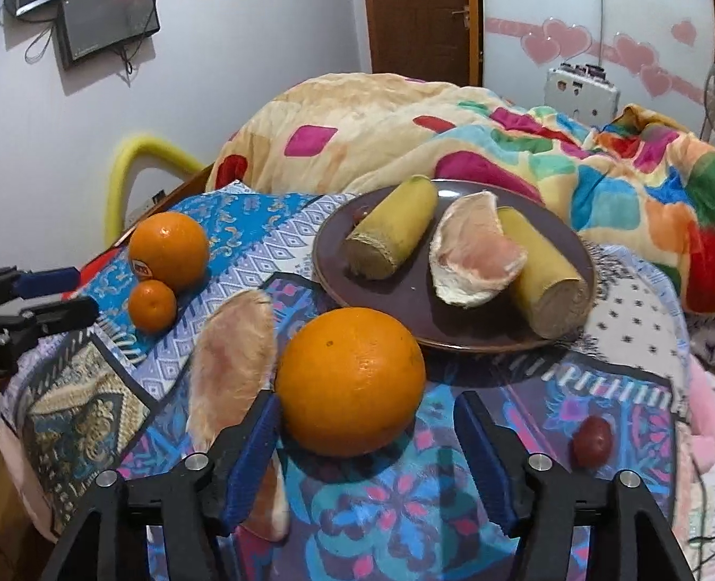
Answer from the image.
**Question:** How much farther off is the spot at (553, 92) than the spot at (473, 284)? Roughly is fine. Tell me briefly.
**Answer:** Estimated 0.98 metres.

**Question:** What's the camera's distance to the spot at (200, 403)? Roughly is fine. Answer in a sentence.
**Answer:** The spot at (200, 403) sits about 0.12 metres away.

**Question:** How far is the spot at (311, 506) from me, looking through this camera? Roughly is fine. Tell me briefly.
**Answer:** 0.11 metres or so.

**Question:** How much is the distance from the spot at (519, 86) to the spot at (553, 92)? Roughly is fine. Answer in a sentence.
**Answer:** My estimate is 0.38 metres.

